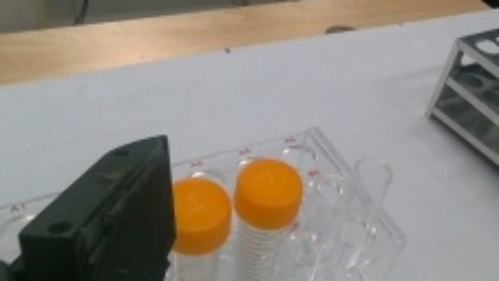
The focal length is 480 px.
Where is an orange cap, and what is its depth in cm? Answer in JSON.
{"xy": [268, 195], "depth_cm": 14.5}
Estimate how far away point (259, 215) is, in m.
0.146
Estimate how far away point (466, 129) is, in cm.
36.8
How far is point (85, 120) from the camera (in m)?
0.324
